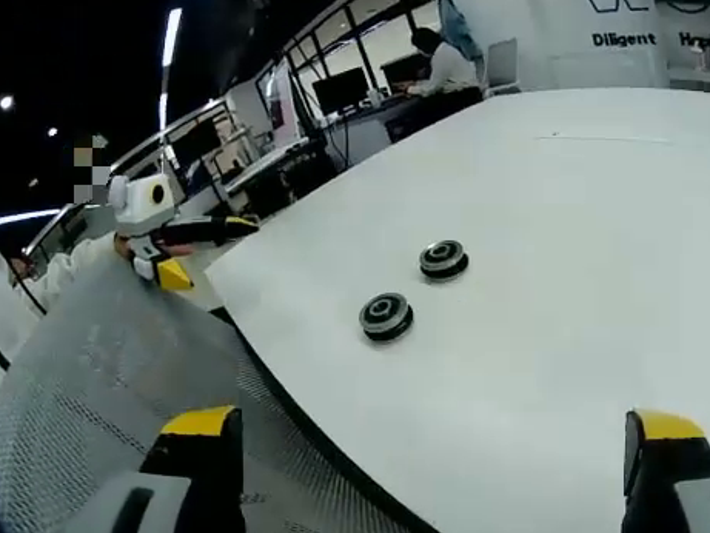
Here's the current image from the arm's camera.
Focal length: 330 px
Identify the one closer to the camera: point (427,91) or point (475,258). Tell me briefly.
Of point (427,91) and point (475,258), the lower depth value goes to point (475,258).
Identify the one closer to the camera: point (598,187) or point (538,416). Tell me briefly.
Of point (598,187) and point (538,416), the lower depth value goes to point (538,416).
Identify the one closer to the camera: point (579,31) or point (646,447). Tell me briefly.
Of point (579,31) and point (646,447), the lower depth value goes to point (646,447).
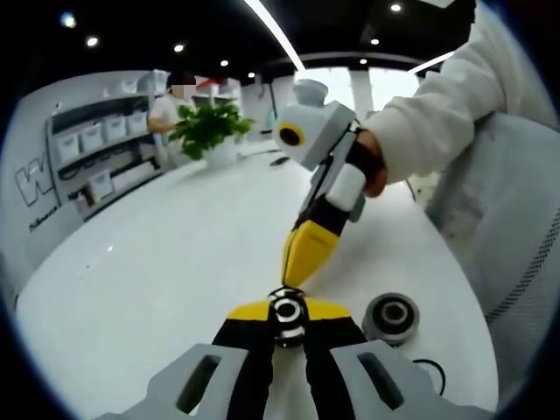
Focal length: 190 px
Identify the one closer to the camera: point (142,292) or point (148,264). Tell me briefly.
Of point (142,292) and point (148,264), the lower depth value goes to point (142,292).
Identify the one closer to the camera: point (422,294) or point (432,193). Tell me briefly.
Of point (422,294) and point (432,193), the lower depth value goes to point (422,294).
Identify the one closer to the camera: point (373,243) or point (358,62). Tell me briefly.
Of point (373,243) and point (358,62), the lower depth value goes to point (373,243).
